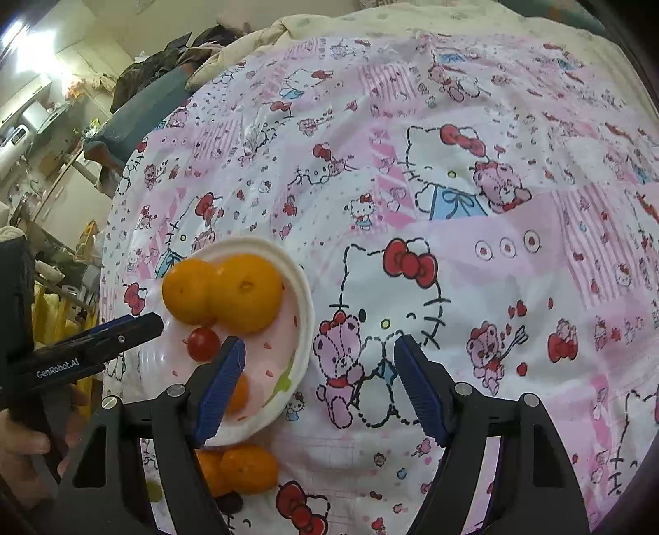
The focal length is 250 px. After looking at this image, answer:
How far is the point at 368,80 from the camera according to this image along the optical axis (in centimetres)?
29.4

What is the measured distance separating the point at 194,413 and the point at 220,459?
14.0 centimetres

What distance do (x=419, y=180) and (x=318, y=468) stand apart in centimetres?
25.0

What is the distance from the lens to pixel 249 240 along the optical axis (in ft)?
0.790

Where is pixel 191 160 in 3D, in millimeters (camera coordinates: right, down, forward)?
(-226, -201, 376)

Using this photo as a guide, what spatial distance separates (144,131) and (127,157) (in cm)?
8.3

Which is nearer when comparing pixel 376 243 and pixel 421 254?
pixel 421 254

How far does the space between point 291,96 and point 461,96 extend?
277 mm

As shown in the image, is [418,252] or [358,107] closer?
[418,252]

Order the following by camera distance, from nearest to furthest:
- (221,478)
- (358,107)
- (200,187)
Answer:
(221,478), (358,107), (200,187)

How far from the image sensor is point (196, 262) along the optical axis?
22.0cm

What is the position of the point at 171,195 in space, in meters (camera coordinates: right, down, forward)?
(-0.244, -0.130, 0.356)

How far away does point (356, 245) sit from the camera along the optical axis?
20.5 centimetres

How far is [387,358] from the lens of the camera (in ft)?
0.505

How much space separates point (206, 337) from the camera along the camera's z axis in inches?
8.21

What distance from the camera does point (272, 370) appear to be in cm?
19.3

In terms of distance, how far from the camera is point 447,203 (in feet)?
0.617
